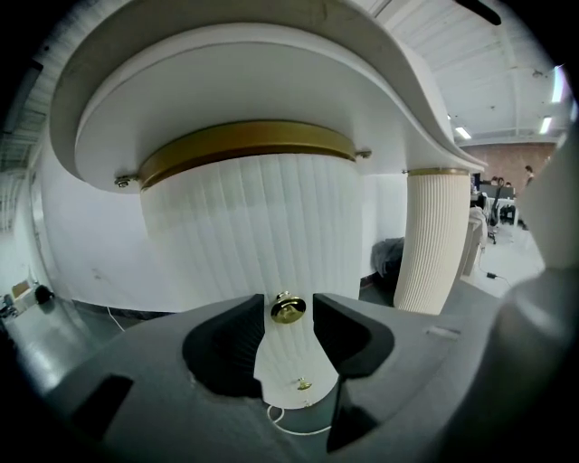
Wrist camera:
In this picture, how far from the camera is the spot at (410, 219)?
19 in
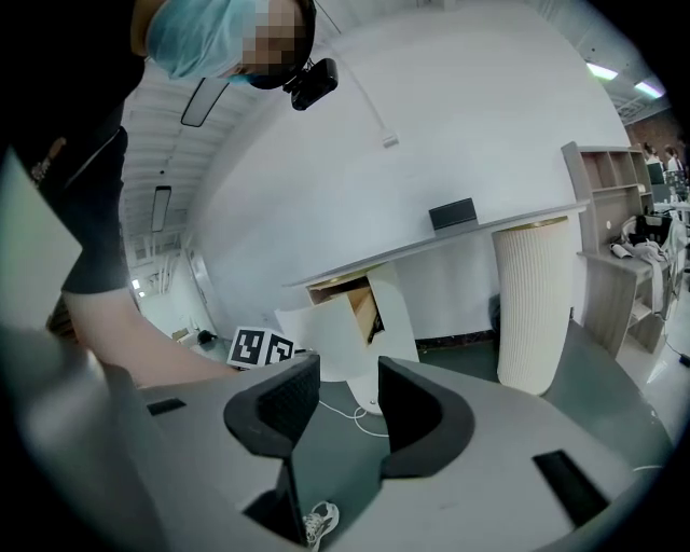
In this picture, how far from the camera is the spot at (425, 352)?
39 in
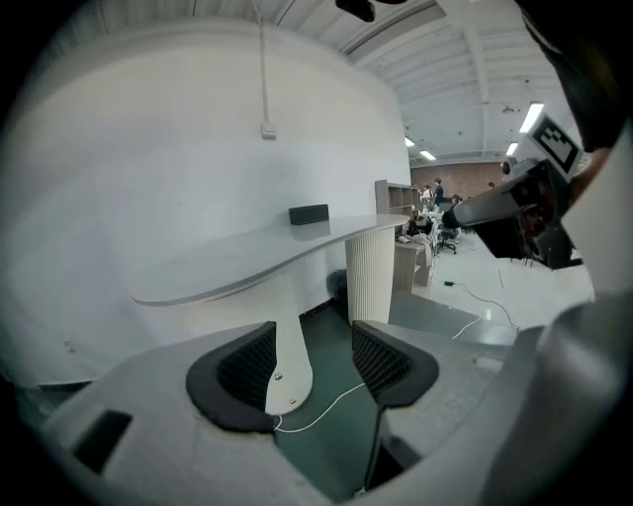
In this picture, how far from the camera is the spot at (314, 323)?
43 in
